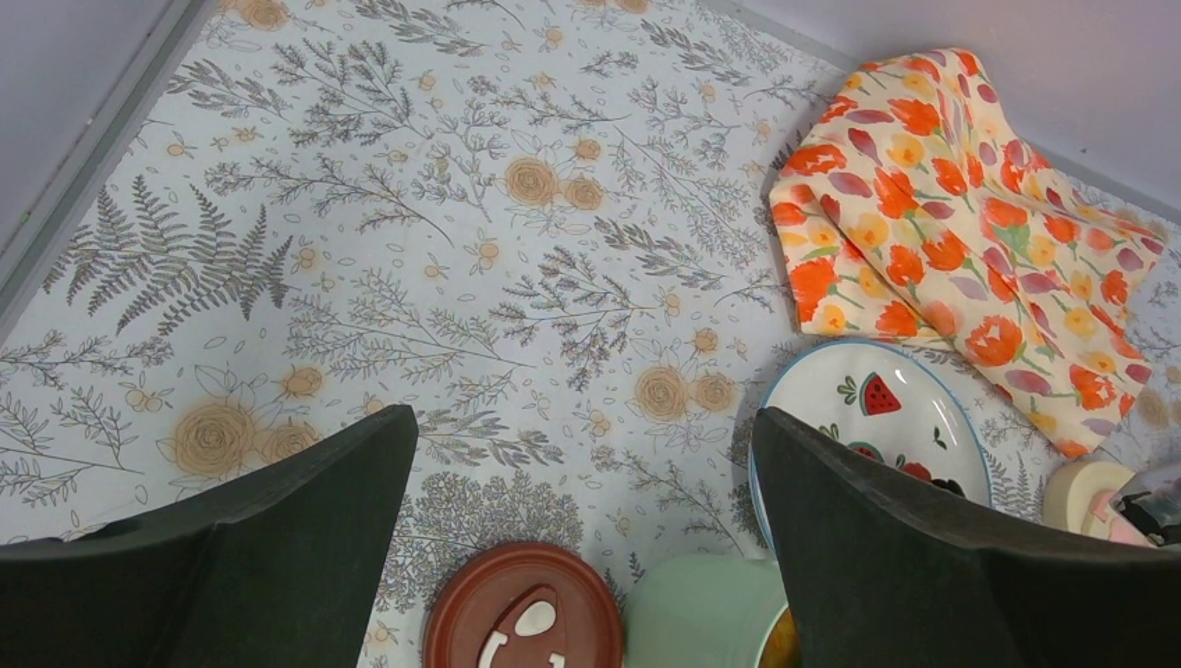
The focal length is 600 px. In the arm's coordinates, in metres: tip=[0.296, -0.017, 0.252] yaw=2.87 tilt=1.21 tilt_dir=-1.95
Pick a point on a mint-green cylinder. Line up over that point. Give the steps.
Mint-green cylinder: at (706, 601)
Spot straight below the gripper: (483, 488)
Offset right in the image: about 0.103 m
Offset up in the image: about -0.058 m
Image right, in the arm's axes = (cos(yaw), sin(yaw)) = (cos(2.87), sin(2.87)) = (-0.963, 0.268)
Image up, in the arm's axes = (-sin(yaw), cos(yaw)) = (-0.268, -0.963)
Move = offset right * image right + offset up * image up = 0.103 * (-0.963, 0.268) + (-0.058) * (-0.268, -0.963) = (-0.084, 0.083) m
New position = tip + move = (0.296, -0.017) + (-0.084, 0.083) = (0.212, 0.066) m
Distance to move = sqrt((-0.084)^2 + 0.083^2) = 0.118 m
Lined up to begin with (within 0.02 m)? 0.118 >= 0.02, so no
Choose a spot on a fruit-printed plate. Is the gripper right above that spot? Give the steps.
Fruit-printed plate: at (854, 388)
Spot straight below the gripper: (483, 488)
Offset right in the image: about 0.277 m
Offset up in the image: about 0.081 m
Image right, in the arm's axes = (cos(yaw), sin(yaw)) = (cos(2.87), sin(2.87)) = (-0.963, 0.268)
Image up, in the arm's axes = (-sin(yaw), cos(yaw)) = (-0.268, -0.963)
Move = offset right * image right + offset up * image up = 0.277 * (-0.963, 0.268) + 0.081 * (-0.268, -0.963) = (-0.288, -0.004) m
New position = tip + move = (0.296, -0.017) + (-0.288, -0.004) = (0.008, -0.021) m
Distance to move = sqrt((-0.288)^2 + (-0.004)^2) = 0.288 m
Lined up (within 0.02 m)? 0.288 >= 0.02, so no
